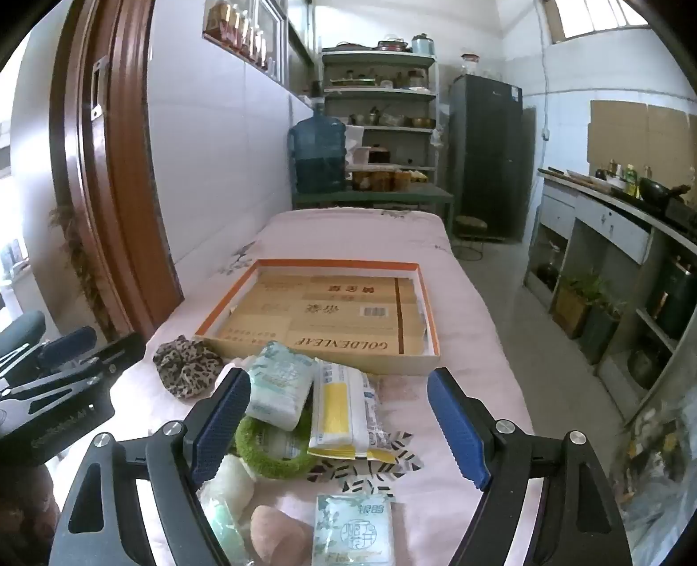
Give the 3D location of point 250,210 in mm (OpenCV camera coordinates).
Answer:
(-296, -222, 776)

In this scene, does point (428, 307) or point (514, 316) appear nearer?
point (428, 307)

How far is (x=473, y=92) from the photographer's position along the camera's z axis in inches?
64.42

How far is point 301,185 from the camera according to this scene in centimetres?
132.9

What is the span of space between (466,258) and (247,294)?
71.32 inches

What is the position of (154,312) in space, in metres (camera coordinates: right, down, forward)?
(-0.323, 0.044, 0.372)

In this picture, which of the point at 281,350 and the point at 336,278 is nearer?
the point at 281,350

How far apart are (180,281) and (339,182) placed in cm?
105.0

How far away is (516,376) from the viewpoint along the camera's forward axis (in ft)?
2.973

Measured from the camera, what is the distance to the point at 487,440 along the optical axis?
6.2 cm

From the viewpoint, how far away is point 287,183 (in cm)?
118.2

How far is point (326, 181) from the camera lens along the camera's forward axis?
4.327 ft

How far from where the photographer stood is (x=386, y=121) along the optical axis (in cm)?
203.7

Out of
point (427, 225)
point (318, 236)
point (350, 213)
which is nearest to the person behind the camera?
point (318, 236)

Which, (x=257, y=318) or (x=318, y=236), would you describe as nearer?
(x=257, y=318)

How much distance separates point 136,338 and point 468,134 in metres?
2.382

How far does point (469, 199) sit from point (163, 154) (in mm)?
2255

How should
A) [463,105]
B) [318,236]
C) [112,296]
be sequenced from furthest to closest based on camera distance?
[463,105]
[318,236]
[112,296]

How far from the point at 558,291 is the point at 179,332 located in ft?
5.191

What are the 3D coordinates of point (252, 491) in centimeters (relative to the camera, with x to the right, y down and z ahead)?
(-7.5, 16.2, 15.8)

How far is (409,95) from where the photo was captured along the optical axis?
6.364ft

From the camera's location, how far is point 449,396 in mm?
87

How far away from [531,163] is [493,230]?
76.7cm
